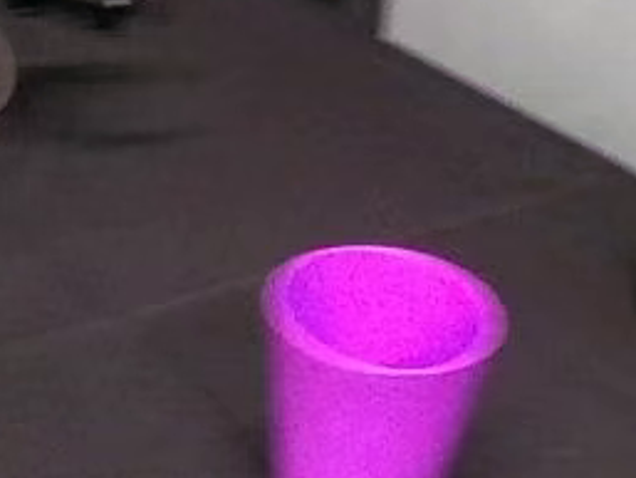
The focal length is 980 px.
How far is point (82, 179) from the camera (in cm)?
48.6
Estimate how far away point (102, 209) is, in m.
0.464
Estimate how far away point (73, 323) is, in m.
0.383
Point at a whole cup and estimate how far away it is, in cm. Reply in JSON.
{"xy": [377, 399], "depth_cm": 25.0}
